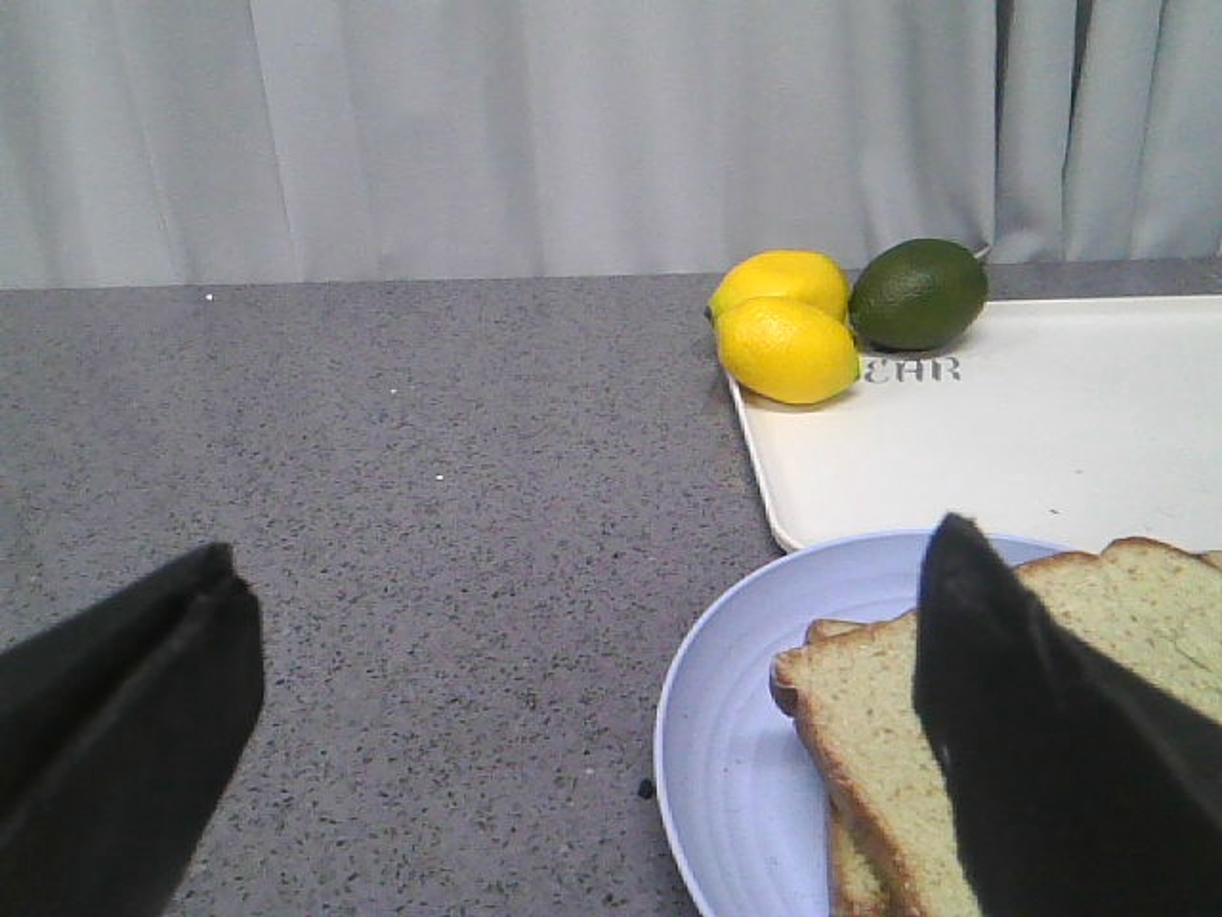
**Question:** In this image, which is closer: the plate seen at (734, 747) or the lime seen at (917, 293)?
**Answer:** the plate

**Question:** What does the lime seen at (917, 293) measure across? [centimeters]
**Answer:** 7.8 centimeters

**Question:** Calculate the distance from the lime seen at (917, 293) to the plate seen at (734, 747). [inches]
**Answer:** 12.9 inches

